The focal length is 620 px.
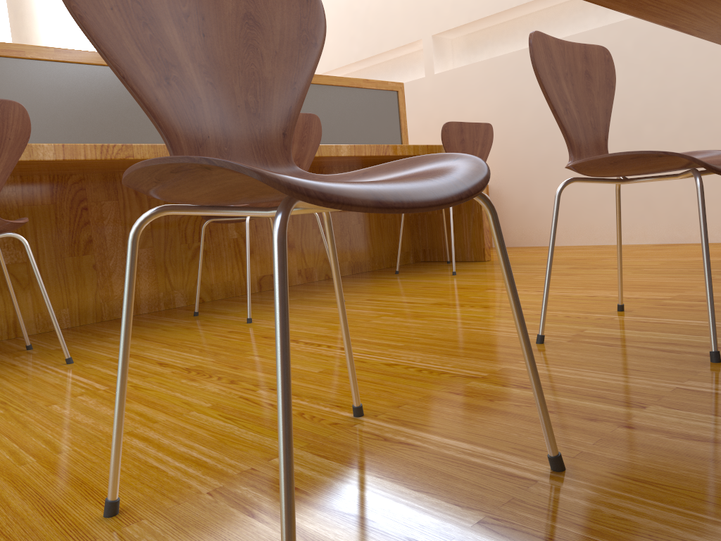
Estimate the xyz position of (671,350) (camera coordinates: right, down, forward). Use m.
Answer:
(0.62, 0.16, 1.25)

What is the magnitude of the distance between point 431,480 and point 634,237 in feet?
10.1

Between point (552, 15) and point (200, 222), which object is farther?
point (552, 15)

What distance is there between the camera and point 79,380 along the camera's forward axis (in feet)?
4.76

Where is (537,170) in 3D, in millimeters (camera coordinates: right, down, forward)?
(1089, -617, 3840)

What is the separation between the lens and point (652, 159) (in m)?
1.21

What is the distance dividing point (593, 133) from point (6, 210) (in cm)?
189

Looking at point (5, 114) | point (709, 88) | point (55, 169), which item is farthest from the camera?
point (709, 88)

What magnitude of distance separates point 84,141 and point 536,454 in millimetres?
2134

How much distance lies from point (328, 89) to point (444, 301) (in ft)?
5.09

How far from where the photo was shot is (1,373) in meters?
1.61

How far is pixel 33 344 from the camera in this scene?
2.01 meters

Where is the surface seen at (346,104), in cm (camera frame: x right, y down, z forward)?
(-8, -87, 326)

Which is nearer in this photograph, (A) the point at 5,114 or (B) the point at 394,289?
(A) the point at 5,114

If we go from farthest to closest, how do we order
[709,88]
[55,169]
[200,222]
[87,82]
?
[709,88], [200,222], [87,82], [55,169]

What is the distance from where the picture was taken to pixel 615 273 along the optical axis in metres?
2.40

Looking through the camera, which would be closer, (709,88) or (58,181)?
(58,181)

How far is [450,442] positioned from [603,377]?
0.39 metres

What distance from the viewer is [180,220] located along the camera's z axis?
8.48ft

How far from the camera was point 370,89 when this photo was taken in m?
3.38

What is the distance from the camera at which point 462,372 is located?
1.22m

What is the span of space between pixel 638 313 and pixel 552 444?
1015 mm

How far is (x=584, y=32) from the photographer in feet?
11.5
